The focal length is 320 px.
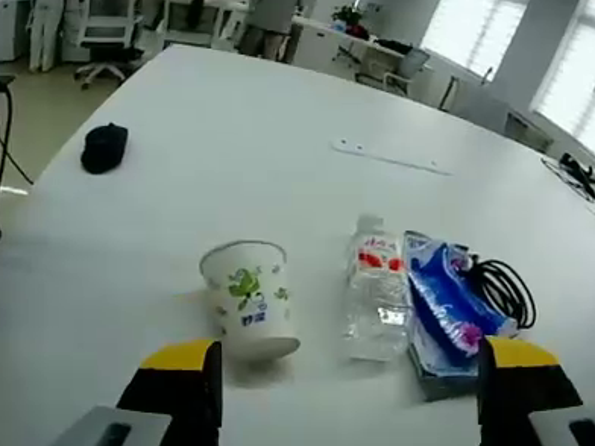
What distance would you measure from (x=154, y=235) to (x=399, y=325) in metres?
0.25

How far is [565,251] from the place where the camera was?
537 mm

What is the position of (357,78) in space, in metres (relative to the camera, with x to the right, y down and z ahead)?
(0.638, -1.630, 3.294)

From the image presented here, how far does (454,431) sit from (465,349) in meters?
0.08

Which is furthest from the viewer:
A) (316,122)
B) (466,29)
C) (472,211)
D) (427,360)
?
(466,29)

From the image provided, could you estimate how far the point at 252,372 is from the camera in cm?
23.3

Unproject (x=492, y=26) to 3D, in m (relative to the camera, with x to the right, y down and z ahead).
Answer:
(2.240, -2.350, 2.747)

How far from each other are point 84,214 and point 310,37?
10.320 feet

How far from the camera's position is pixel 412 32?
4273 mm

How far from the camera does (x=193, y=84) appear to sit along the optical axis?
65.1cm

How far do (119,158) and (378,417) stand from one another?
1.348 feet

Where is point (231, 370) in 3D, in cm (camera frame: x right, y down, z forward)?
(-5.5, 11.5, 22.9)

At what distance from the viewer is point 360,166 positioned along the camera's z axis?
0.55 meters

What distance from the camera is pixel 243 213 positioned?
37.5 cm

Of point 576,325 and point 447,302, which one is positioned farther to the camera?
point 576,325

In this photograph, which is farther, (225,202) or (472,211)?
(472,211)

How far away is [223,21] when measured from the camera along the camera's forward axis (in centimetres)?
216.6

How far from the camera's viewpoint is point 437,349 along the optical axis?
27.1 cm

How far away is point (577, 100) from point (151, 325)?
315.4 centimetres

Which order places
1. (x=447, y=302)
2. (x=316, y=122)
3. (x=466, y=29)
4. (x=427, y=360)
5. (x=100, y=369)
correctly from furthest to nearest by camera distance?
(x=466, y=29) → (x=316, y=122) → (x=447, y=302) → (x=427, y=360) → (x=100, y=369)

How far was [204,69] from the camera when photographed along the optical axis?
0.76 m

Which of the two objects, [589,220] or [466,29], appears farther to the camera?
[466,29]

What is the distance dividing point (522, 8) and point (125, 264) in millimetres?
4048
